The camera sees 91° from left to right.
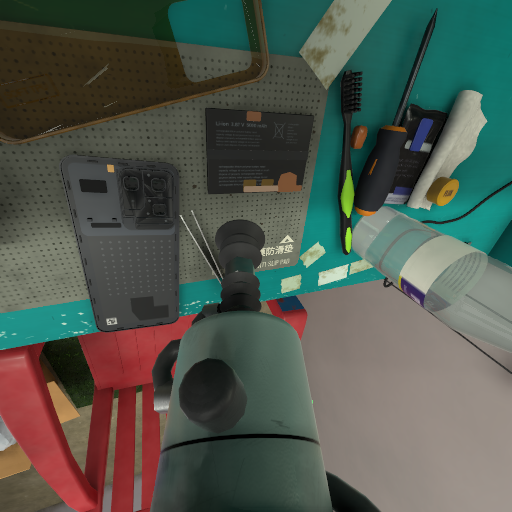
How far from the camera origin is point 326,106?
0.665ft

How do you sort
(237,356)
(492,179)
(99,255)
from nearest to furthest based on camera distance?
(237,356)
(99,255)
(492,179)

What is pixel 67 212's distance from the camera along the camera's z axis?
7.06 inches

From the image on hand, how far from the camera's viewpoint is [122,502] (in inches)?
24.16

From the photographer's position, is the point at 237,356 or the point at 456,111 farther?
the point at 456,111

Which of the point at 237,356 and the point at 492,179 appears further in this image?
the point at 492,179

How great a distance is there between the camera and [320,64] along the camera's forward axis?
0.183 m

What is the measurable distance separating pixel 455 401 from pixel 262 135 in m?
0.692

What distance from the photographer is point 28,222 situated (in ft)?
0.573

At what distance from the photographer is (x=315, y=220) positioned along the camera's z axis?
0.261 meters

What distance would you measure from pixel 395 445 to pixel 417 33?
938 millimetres

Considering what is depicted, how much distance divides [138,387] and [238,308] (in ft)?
5.509

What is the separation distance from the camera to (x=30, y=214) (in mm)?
173

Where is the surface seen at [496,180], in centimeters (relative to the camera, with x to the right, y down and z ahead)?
(31.3, -9.8, 32.5)

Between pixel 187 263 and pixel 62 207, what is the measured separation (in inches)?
4.00

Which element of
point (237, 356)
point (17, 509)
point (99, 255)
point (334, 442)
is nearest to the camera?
point (237, 356)

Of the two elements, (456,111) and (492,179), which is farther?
(492,179)

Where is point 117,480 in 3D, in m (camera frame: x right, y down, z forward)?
(-0.353, 0.573, 0.637)

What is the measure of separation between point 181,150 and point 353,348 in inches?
34.13

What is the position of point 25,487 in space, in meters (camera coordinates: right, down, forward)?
(-1.472, 1.479, 1.594)

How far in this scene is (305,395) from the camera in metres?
0.063

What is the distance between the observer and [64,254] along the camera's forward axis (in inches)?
7.63

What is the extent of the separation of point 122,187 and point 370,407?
37.29 inches
